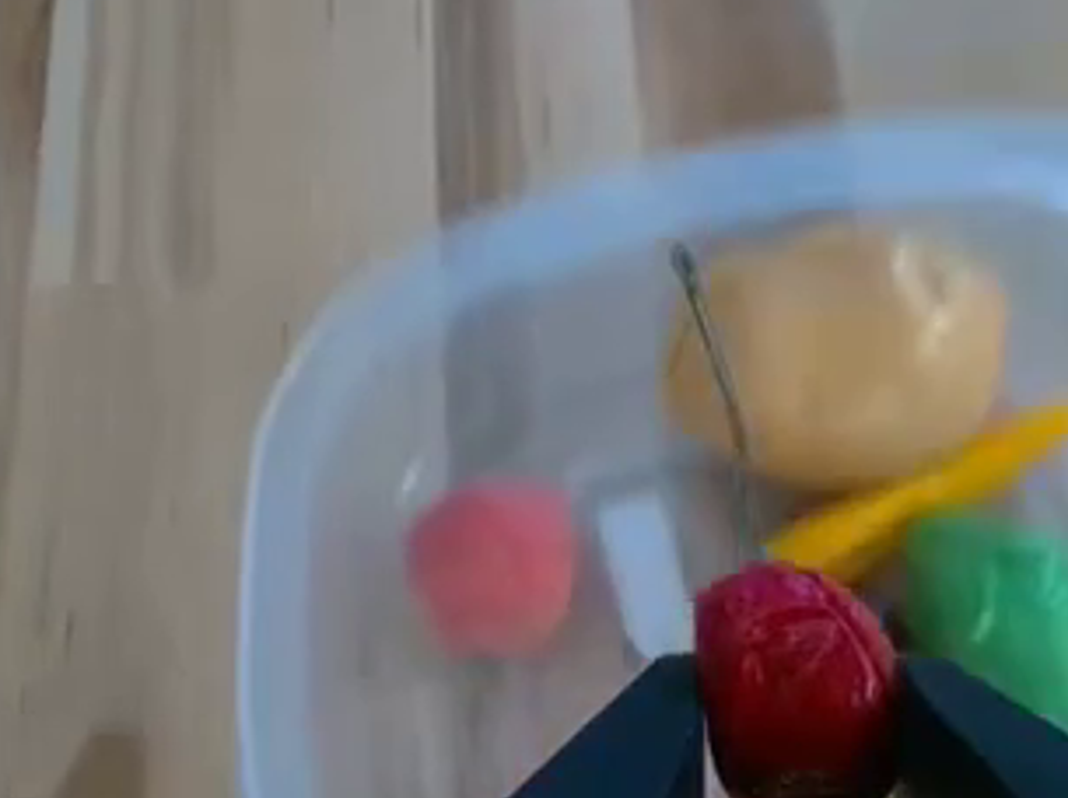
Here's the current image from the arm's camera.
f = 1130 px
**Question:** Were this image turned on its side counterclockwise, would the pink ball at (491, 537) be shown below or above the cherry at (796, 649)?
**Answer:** below

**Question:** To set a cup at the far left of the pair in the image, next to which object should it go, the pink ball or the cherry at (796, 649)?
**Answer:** the pink ball

